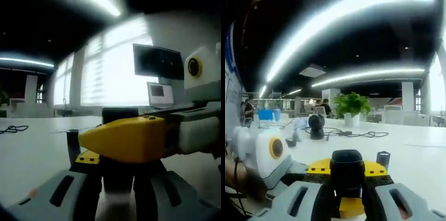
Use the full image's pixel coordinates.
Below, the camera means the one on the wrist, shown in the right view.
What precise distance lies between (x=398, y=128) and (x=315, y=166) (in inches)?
35.07

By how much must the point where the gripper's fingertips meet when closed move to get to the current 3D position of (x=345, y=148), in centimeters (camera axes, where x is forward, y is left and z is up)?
(27.9, -1.0, -10.4)

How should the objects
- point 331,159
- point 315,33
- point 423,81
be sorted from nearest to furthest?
1. point 331,159
2. point 315,33
3. point 423,81

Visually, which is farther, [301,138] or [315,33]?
[315,33]

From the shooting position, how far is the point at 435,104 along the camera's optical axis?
1996 millimetres

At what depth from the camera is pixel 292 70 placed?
3703 millimetres

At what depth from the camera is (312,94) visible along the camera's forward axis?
537.7 centimetres

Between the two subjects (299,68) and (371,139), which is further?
(299,68)

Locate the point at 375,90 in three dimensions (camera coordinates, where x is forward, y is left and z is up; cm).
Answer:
(492.5, -214.4, 111.6)

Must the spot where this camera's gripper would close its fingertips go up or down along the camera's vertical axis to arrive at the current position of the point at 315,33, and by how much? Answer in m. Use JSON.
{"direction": "up", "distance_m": 1.900}

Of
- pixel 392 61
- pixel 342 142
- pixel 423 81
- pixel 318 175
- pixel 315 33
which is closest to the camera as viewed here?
pixel 318 175

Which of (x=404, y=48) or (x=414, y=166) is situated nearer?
(x=414, y=166)

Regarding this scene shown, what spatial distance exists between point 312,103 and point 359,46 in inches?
151.47

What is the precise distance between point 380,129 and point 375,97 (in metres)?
4.726

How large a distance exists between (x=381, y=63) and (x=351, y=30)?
6.165ft

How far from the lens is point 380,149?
0.356m

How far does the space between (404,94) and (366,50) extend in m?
3.168

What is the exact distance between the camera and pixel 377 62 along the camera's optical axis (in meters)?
2.968

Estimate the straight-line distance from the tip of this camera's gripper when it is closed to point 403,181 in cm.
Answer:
16.3

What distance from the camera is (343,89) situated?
532.0 cm

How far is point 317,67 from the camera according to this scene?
349.1cm

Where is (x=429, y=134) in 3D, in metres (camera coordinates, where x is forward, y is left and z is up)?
(0.421, -0.636, -0.167)

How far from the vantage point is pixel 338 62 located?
3275mm

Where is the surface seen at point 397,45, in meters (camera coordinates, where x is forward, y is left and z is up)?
(1.802, -1.590, 1.812)

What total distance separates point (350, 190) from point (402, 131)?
2.402 feet

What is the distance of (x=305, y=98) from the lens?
5.278 m

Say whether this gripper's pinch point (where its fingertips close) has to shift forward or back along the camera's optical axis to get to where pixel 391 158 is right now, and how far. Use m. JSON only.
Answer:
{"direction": "forward", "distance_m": 0.142}
